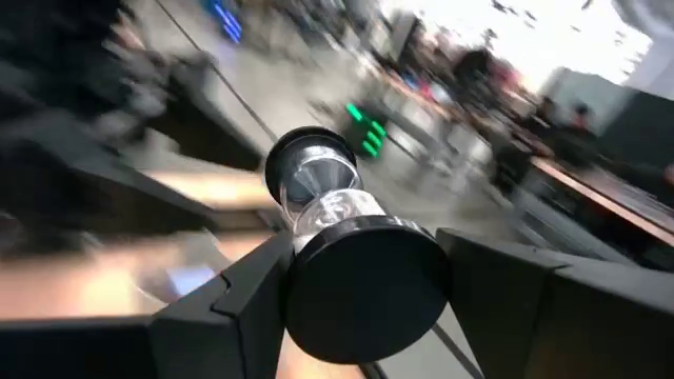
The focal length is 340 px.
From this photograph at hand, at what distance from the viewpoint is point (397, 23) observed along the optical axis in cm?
402.2

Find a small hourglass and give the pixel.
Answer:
(335, 216)

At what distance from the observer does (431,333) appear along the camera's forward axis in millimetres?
1882

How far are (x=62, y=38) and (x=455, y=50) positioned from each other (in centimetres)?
405.7

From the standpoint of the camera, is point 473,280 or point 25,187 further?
point 25,187

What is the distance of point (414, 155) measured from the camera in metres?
3.741

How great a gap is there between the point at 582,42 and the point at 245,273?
4.196 m

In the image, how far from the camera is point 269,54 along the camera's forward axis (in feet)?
16.465

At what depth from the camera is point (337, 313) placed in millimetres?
92

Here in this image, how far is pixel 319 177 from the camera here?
14.6 centimetres

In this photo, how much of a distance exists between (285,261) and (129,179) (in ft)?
0.341

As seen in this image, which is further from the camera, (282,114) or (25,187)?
(282,114)

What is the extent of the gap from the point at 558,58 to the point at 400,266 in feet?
13.544

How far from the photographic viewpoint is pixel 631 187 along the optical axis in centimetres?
264.3

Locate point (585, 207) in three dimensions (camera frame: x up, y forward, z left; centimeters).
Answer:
(-15.4, 272.3, -199.5)

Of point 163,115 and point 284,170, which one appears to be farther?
point 163,115

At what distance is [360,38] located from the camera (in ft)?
14.282

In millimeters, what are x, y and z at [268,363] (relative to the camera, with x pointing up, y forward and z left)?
(-39, 76, 15)
